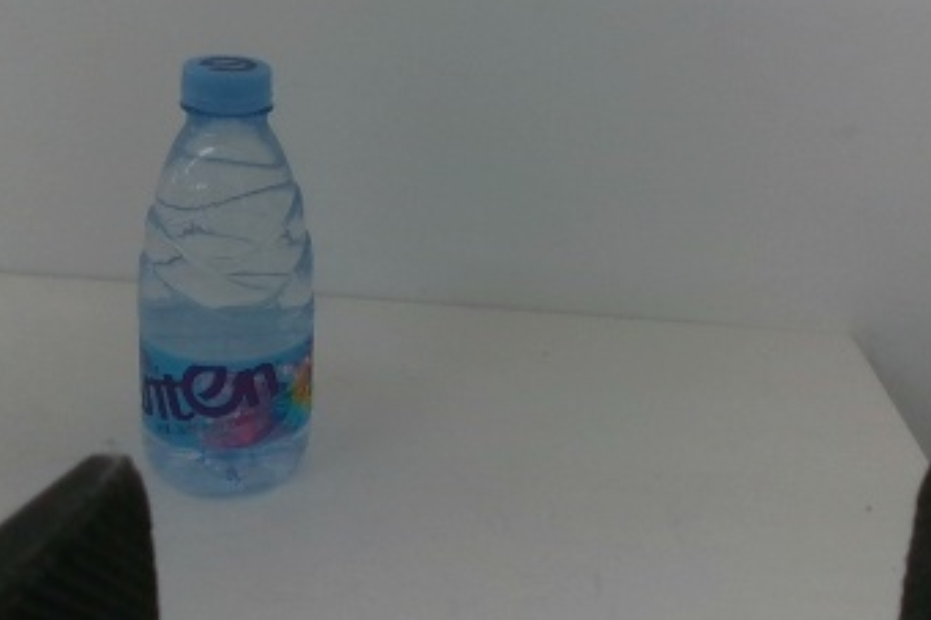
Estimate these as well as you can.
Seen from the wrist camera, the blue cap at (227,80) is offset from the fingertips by 9.2 cm to the left.
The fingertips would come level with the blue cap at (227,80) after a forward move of 32.2 cm.
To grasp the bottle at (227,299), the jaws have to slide left.
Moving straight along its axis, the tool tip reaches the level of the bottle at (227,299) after 30.8 cm.
